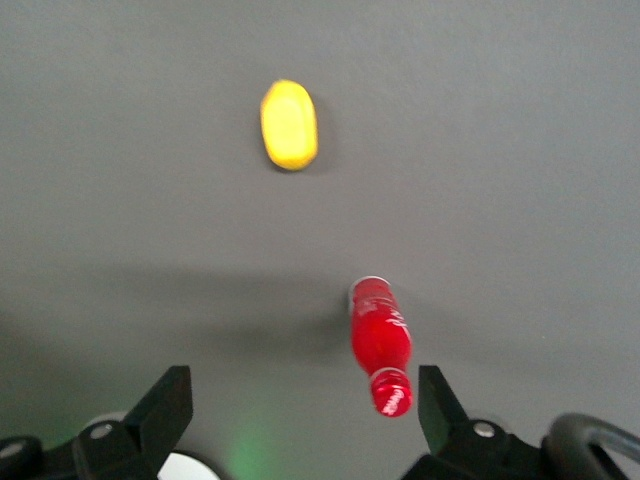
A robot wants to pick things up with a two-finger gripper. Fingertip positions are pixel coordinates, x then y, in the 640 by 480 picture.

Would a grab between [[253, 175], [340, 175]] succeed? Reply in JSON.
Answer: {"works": false, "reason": "slips"}

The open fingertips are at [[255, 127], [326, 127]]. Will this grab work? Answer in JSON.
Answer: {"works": true}

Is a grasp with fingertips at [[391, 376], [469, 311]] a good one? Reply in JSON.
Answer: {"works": false, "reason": "finger_hits_object"}

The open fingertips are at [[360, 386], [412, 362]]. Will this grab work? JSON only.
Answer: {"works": true}

